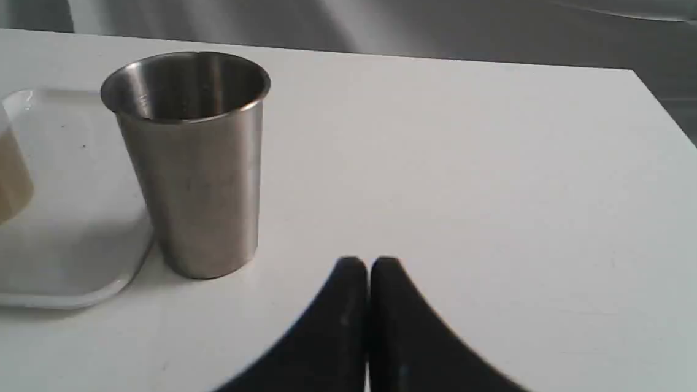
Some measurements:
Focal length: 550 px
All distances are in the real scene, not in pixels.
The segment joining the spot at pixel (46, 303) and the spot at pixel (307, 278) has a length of 6.0 inches.
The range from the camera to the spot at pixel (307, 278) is 14.3 inches.
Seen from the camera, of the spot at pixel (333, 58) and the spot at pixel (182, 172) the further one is the spot at pixel (333, 58).
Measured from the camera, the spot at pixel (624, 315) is 14.0 inches away.
